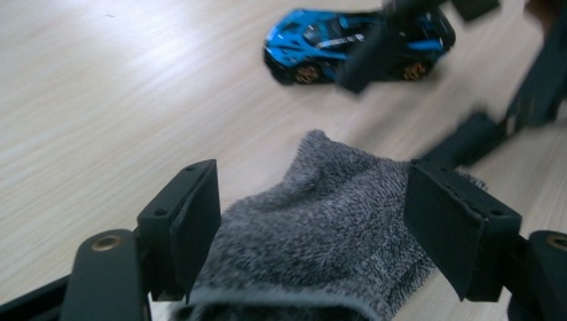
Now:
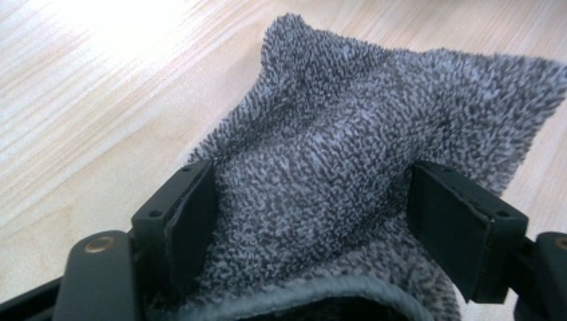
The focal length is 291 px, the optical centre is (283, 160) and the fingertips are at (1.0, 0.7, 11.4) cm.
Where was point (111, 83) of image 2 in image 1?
[177, 149]
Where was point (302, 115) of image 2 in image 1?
[319, 196]
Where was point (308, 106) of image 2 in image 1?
[324, 190]
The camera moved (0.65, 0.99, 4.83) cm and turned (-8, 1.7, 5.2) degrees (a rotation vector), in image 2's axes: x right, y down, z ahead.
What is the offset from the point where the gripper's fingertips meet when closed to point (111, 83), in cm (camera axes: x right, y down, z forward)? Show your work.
Same point in image 1: (177, 149)
Lens distortion: small
Corrected for the turn = (177, 149) rotated by (8, -1.7, -5.2) degrees = (163, 118)
Shift in x = 163 - 111 = 52 px
Pixels from centre = 163 - 283 = -120 px
Depth = (focal length * move right - pixels from centre * move ahead) / shift = (291 * 0.65 - (-120) * 4.83) / 52 = (189.15 - (-579.6)) / 52 = 768.75 / 52 = 14.8 cm
Right of the camera = (x - centre x) * depth / focal length = (111 - 283) * 14.8 / 291 = -8.7 cm
Down from the camera = (y - centre y) * depth / focal length = (83 - 160) * 14.8 / 291 = -3.9 cm
Offset = (right, down, depth) - fingertips = (-8.7, -3.9, 14.8) - (1.0, 0.7, 11.4) = (-9.7, -4.6, 3.4) cm
Is that point where the fingertips would close? no
